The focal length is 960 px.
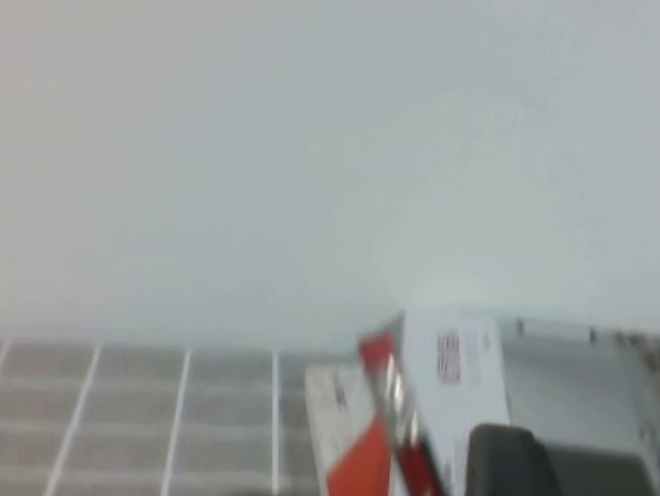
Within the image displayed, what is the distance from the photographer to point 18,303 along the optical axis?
0.535 meters

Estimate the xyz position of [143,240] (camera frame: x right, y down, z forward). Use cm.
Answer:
(-10.2, -0.4, 52.2)

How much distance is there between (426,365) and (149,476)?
0.489 feet

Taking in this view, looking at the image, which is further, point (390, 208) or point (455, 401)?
point (390, 208)

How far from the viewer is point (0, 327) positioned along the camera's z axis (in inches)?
21.28

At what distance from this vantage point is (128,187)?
51.0 centimetres

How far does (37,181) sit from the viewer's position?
50.6 cm

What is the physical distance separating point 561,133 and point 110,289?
0.847ft

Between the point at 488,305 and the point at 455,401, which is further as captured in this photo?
the point at 488,305

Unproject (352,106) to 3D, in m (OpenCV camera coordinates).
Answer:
(0.011, -0.072, 0.495)

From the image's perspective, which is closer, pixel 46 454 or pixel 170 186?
pixel 46 454

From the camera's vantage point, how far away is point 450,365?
486 millimetres

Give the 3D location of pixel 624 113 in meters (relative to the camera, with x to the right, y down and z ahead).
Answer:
(0.152, -0.069, 0.501)

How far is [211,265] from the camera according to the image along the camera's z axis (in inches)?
20.86

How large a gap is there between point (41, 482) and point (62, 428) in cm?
4.6

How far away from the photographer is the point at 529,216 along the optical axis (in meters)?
0.524

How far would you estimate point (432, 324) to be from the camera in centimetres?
53.1

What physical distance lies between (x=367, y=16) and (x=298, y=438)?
209mm

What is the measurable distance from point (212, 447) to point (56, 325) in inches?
5.66

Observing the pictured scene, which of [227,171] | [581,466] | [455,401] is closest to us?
[581,466]

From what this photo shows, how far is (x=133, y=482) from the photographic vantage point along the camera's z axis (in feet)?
1.380

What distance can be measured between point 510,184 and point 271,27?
5.93 inches

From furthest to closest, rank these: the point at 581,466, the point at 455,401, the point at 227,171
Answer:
the point at 227,171 → the point at 455,401 → the point at 581,466
